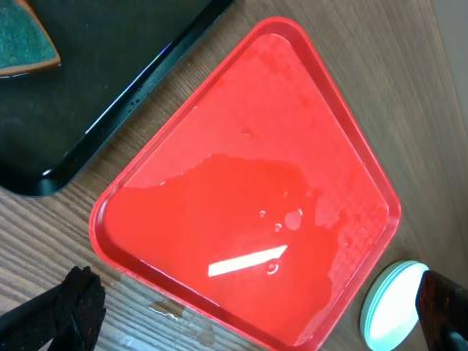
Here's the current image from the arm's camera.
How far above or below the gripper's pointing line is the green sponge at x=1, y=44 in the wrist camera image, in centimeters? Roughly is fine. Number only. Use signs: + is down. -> -6
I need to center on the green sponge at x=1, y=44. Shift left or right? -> left
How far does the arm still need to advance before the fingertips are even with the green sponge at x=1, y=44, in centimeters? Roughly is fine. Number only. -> 14
